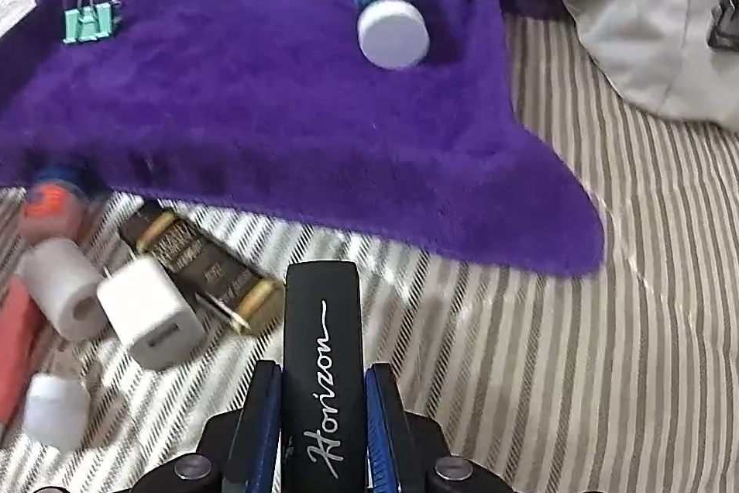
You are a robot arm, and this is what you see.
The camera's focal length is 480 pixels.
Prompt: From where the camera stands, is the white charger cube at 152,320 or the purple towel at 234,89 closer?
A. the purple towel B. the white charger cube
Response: B

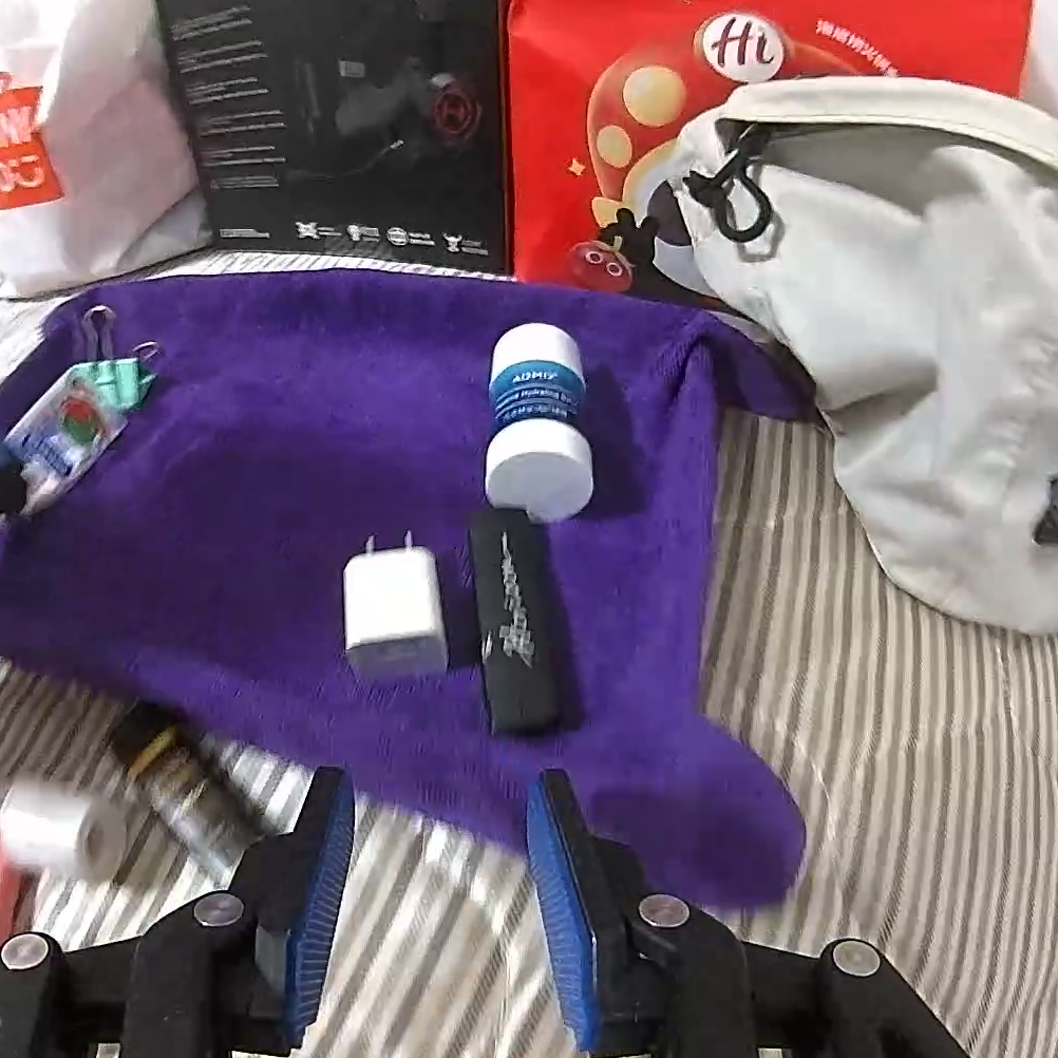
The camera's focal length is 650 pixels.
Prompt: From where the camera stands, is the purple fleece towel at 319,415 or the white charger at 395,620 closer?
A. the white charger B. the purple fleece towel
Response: A

